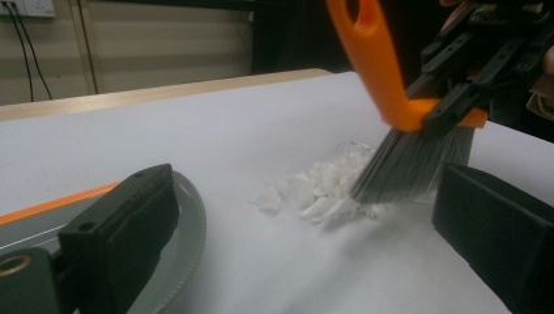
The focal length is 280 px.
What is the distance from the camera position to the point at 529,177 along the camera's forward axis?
37.5 centimetres

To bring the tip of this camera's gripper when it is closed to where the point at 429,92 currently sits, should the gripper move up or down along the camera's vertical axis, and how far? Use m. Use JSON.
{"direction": "up", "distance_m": 0.056}

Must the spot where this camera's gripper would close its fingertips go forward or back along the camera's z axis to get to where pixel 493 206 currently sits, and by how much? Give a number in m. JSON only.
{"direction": "back", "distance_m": 0.044}

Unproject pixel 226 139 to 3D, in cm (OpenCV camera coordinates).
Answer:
(-6.0, -2.1, 33.7)

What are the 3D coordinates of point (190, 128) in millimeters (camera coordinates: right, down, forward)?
(-107, -35, 346)

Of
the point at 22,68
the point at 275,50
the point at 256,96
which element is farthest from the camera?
the point at 275,50

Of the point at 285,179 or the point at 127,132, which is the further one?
the point at 127,132

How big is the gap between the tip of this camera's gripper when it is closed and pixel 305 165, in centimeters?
20.1

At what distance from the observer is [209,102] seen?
419mm

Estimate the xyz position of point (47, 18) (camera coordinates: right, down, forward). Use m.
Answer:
(-0.886, -0.532, 1.086)

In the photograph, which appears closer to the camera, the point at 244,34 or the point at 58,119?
the point at 58,119

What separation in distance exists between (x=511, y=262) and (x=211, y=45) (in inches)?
69.08

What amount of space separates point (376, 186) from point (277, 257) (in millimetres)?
89

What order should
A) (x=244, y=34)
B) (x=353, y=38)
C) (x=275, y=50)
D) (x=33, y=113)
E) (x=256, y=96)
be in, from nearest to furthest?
(x=353, y=38) < (x=33, y=113) < (x=256, y=96) < (x=275, y=50) < (x=244, y=34)

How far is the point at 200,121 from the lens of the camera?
0.37m

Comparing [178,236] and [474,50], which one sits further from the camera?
[474,50]

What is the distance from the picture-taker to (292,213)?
0.25m

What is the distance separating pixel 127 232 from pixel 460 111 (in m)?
0.20

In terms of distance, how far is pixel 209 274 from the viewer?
0.19 m

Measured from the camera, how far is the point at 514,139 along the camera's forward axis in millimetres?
490

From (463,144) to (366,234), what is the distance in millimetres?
108

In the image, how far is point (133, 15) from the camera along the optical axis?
4.263 ft

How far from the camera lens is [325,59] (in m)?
1.32

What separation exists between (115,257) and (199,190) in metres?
0.20

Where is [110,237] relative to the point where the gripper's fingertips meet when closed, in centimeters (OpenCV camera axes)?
(-4.5, 1.0, -5.3)

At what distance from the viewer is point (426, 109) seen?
0.625 feet

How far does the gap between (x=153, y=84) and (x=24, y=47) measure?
0.54 metres
